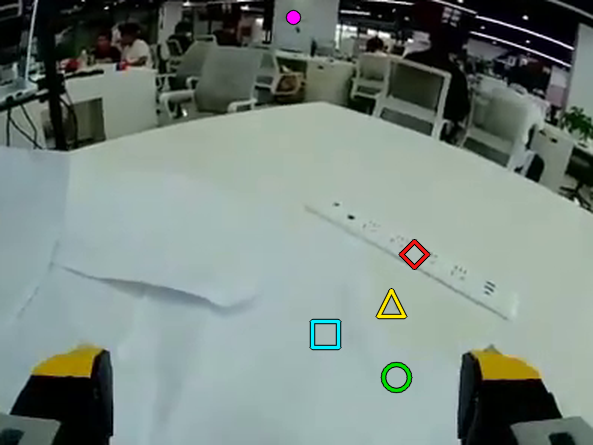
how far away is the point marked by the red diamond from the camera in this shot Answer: 35.8 centimetres
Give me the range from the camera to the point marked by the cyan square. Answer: 25.0 centimetres
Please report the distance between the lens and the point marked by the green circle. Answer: 21.6 centimetres
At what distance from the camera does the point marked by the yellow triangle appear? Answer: 28.5 centimetres
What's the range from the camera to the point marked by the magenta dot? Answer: 515.4 centimetres
